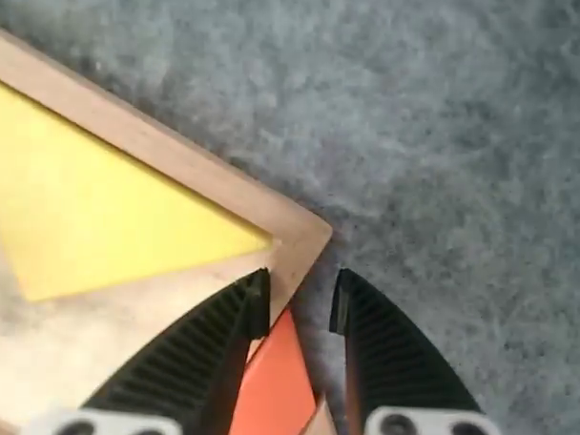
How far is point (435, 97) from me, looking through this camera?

~12 cm.

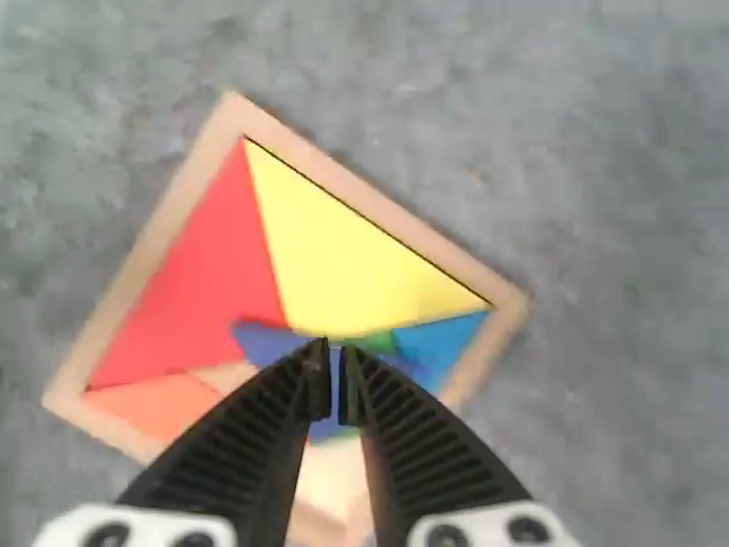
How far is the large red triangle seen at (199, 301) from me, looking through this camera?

~18 cm.

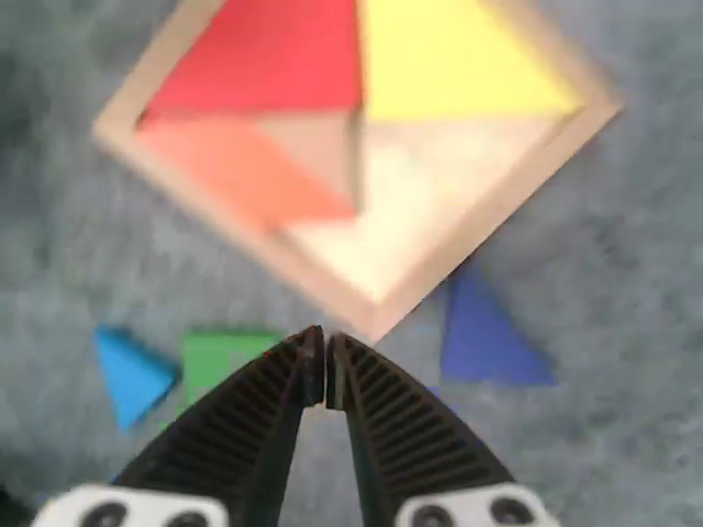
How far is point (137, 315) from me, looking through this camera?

~19 cm.

